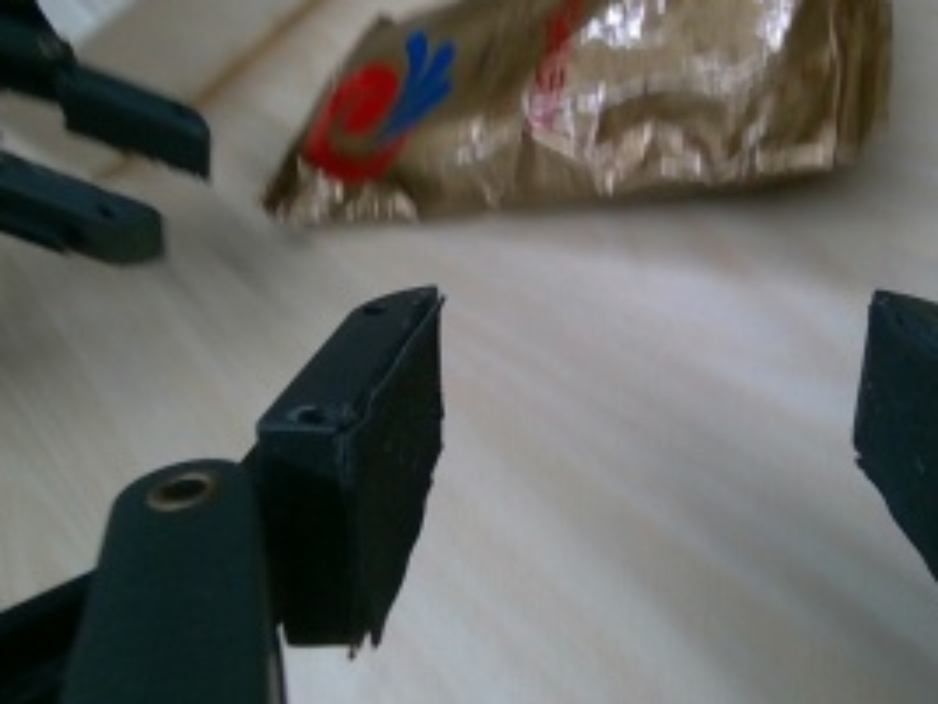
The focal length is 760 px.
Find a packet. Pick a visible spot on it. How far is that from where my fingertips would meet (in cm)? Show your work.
Where the fingertips would meet: pixel (636, 327), depth ≈ 11.2 cm
Packet: pixel (673, 71), depth ≈ 19.6 cm
Ahead = object depth − fingertip depth = 19.6 − 11.2 = 8.4 cm
Right of the fingertips ≈ 1.6 cm
Down from the fingertips ≈ -6.1 cm
Total distance = √(ahead² + right² + down²) = √(8.4² + 1.6² + (-6.1)²) = 10.5 cm
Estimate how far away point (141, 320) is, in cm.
26.4
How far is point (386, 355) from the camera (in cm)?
8.2
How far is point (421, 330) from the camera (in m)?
0.09
